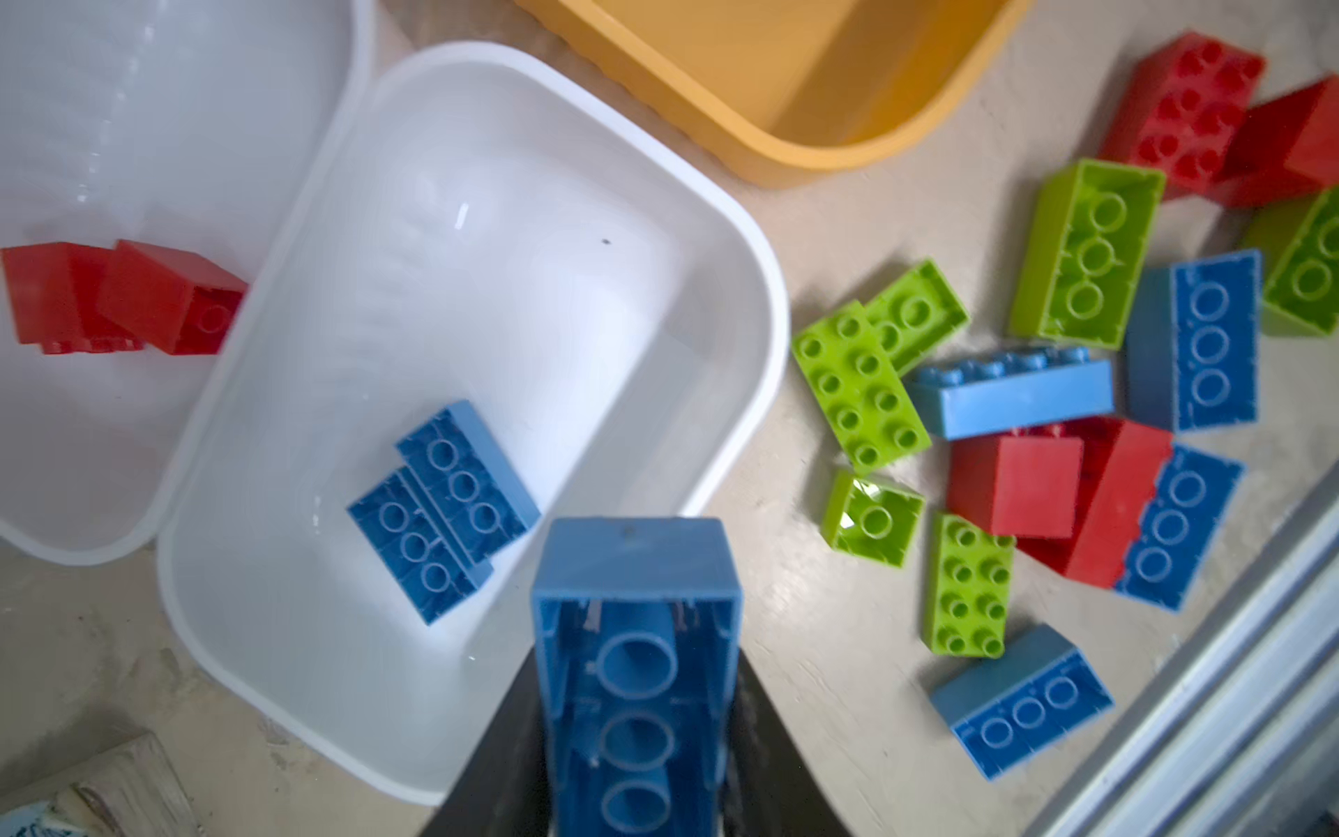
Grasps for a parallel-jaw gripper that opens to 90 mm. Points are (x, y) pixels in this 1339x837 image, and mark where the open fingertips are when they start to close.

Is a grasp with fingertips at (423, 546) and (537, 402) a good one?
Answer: No

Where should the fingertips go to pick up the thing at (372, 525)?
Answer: [[392, 429], [507, 586]]

